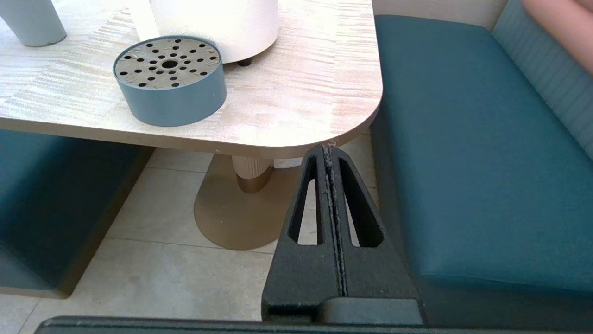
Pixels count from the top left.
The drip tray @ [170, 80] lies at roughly 0.311m from the camera.
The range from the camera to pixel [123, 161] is 1.042m.
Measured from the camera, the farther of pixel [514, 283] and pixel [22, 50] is pixel [514, 283].
